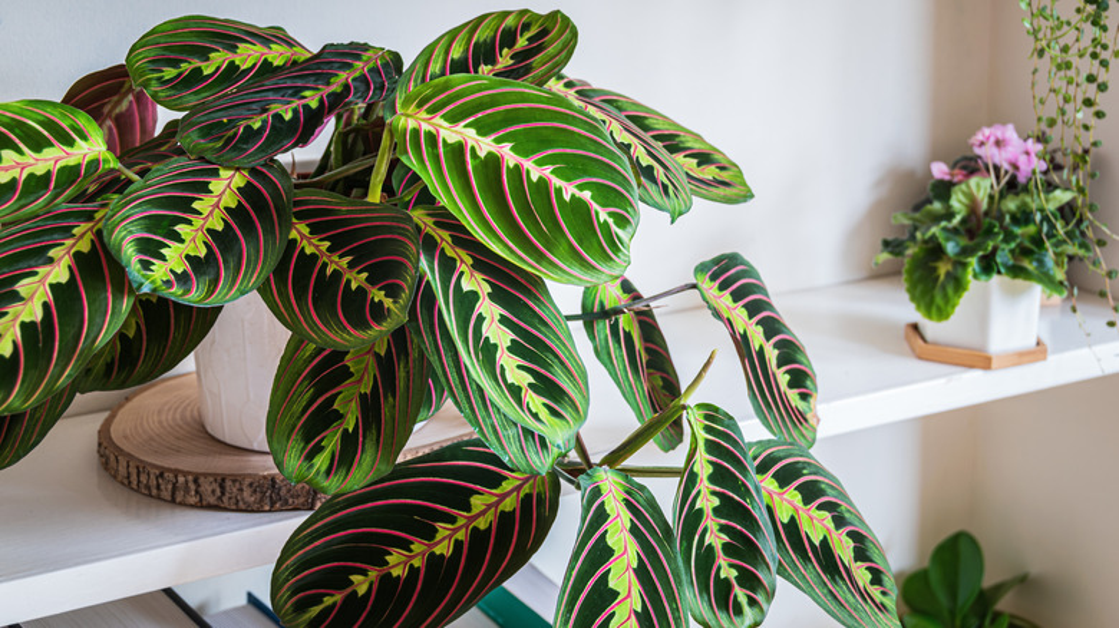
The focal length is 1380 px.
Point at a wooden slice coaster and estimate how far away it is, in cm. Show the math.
Position in the image: (213, 465)
Edge pixels: (98, 448), (471, 436)
Apparent size = √((471 − 98)² + (448 − 436)²) = 373 px
True size ≈ 23.1 cm
Depth = focal length × true size ÷ apparent size = 1380 × 23.1 ÷ 373 = 85.5 cm
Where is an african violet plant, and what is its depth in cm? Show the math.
Position in the image: (987, 225)
Edge pixels: (904, 277), (1059, 182)
Apparent size = √((1059 − 904)² + (277 − 182)²) = 182 px
True size ≈ 14.8 cm
Depth = focal length × true size ÷ apparent size = 1380 × 14.8 ÷ 182 = 112.2 cm
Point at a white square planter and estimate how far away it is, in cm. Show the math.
Position in the image: (990, 319)
Edge pixels: (924, 337), (1040, 303)
Apparent size = √((1040 − 924)² + (337 − 303)²) = 121 px
True size ≈ 9.6 cm
Depth = focal length × true size ÷ apparent size = 1380 × 9.6 ÷ 121 = 109.5 cm
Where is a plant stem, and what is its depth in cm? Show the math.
Position in the image: (627, 306)
Edge pixels: (564, 319), (695, 286)
Apparent size = √((695 − 564)² + (319 − 286)²) = 135 px
True size ≈ 8.1 cm
Depth = focal length × true size ÷ apparent size = 1380 × 8.1 ÷ 135 = 82.8 cm
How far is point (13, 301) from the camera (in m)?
0.615
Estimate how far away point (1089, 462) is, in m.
1.294
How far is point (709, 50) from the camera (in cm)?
118.0
